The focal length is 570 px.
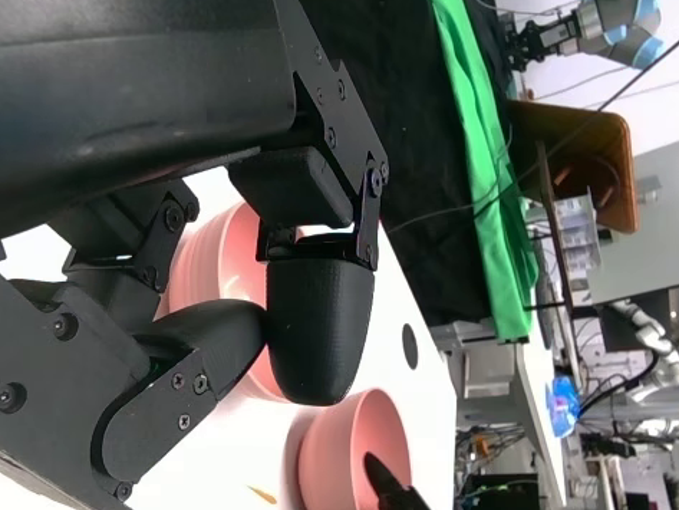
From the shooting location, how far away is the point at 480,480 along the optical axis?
8.853 feet

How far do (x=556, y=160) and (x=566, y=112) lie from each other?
97 mm

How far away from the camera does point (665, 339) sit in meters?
2.78

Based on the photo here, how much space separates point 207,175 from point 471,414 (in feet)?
4.98

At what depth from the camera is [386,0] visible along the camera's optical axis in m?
0.82

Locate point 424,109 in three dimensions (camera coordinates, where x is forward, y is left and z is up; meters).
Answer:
(0.918, -0.133, 0.229)

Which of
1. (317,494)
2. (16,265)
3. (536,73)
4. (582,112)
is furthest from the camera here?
(536,73)

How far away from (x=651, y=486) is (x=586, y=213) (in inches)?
145.33

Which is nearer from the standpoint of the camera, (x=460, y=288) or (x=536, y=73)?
(x=460, y=288)

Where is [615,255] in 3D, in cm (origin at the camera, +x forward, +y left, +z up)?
(162.1, -76.4, -0.1)

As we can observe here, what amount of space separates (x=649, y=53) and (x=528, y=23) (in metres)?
0.37

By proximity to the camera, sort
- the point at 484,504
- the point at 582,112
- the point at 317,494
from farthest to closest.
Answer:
the point at 484,504, the point at 582,112, the point at 317,494

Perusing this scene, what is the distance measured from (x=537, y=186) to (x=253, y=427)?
3.186 feet

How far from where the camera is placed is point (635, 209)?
1145 millimetres

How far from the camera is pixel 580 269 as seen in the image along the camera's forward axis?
46.22 inches

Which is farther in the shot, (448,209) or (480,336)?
(480,336)

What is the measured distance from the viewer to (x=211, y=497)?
0.31 m

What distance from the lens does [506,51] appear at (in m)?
1.39

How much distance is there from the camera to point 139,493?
26.4 cm

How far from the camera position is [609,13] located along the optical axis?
1.24 metres

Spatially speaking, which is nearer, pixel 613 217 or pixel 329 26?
pixel 329 26

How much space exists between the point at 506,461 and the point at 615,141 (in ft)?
7.58

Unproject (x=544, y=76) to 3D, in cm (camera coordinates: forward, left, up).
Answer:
(199.9, -69.7, 60.6)
